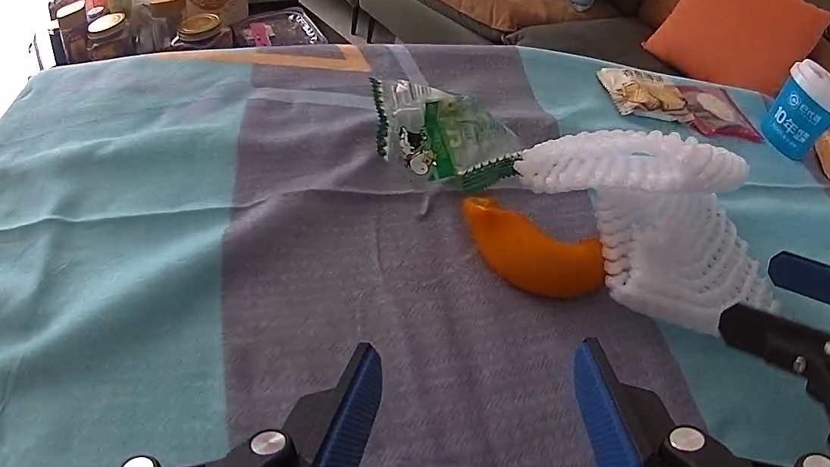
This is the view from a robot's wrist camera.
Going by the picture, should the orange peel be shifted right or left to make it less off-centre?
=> Left
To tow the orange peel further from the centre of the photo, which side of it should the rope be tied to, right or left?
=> Right
